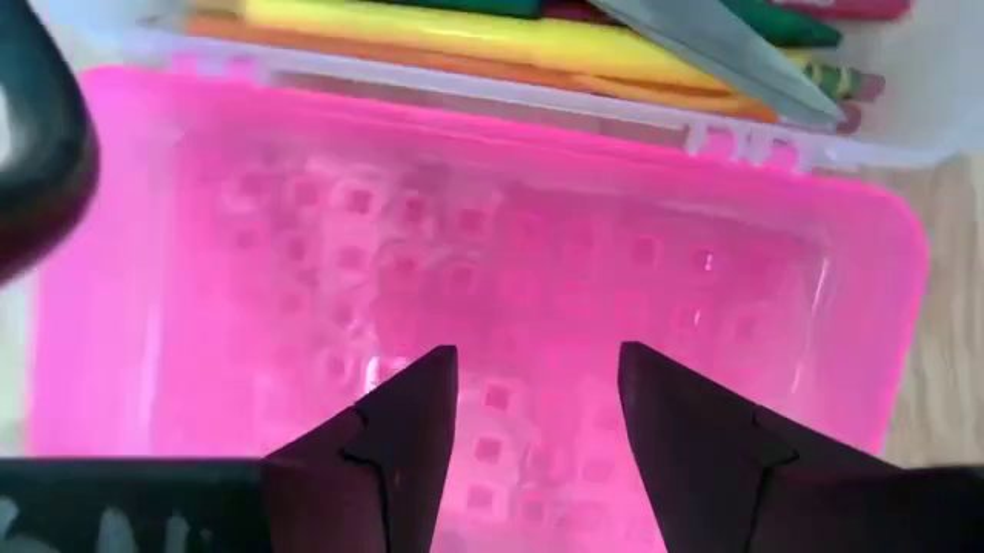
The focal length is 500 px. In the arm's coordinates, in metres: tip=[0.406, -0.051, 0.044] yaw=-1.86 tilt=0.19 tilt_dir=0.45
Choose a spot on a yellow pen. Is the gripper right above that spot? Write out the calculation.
Yellow pen: pixel (508, 31)
Where the gripper would land: (547, 317)
Gap right in the picture ≈ -0.011 m
Gap up in the picture ≈ 0.078 m
Picture right, in the arm's axes = (cos(yaw), sin(yaw)) = (cos(-1.86), sin(-1.86)) = (-0.285, -0.958)
Picture up, in the arm's axes = (-sin(yaw), cos(yaw)) = (0.958, -0.285)
Move = gap right * picture right + gap up * picture up = -0.011 * (-0.285, -0.958) + 0.078 * (0.958, -0.285) = (0.078, -0.012) m
Target = tip + move = (0.406, -0.051) + (0.078, -0.012) = (0.484, -0.063) m
Distance to move = sqrt(0.078^2 + (-0.012)^2) = 0.079 m
Lined up (within 0.02 m)? 0.079 >= 0.02, so no
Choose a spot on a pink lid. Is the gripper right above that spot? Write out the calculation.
Pink lid: pixel (460, 277)
Where the gripper would land: (547, 317)
Gap right in the picture ≈ -0.027 m
Gap up in the picture ≈ 0.012 m
Picture right, in the arm's axes = (cos(yaw), sin(yaw)) = (cos(-1.86), sin(-1.86)) = (-0.285, -0.958)
Picture up, in the arm's axes = (-sin(yaw), cos(yaw)) = (0.958, -0.285)
Move = gap right * picture right + gap up * picture up = -0.027 * (-0.285, -0.958) + 0.012 * (0.958, -0.285) = (0.019, 0.022) m
Target = tip + move = (0.406, -0.051) + (0.019, 0.022) = (0.425, -0.029) m
Distance to move = sqrt(0.019^2 + 0.022^2) = 0.029 m
Lined up (within 0.02 m)? 0.029 >= 0.02, so no
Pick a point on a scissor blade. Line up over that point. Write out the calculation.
Scissor blade: pixel (723, 56)
Where the gripper would land: (547, 317)
Gap right in the picture ≈ 0.043 m
Gap up in the picture ≈ 0.071 m
Picture right, in the arm's axes = (cos(yaw), sin(yaw)) = (cos(-1.86), sin(-1.86)) = (-0.285, -0.958)
Picture up, in the arm's axes = (-sin(yaw), cos(yaw)) = (0.958, -0.285)
Move = gap right * picture right + gap up * picture up = 0.043 * (-0.285, -0.958) + 0.071 * (0.958, -0.285) = (0.056, -0.061) m
Target = tip + move = (0.406, -0.051) + (0.056, -0.061) = (0.462, -0.112) m
Distance to move = sqrt(0.056^2 + (-0.061)^2) = 0.083 m
Lined up before moving (within 0.02 m)? 0.083 >= 0.02, so no
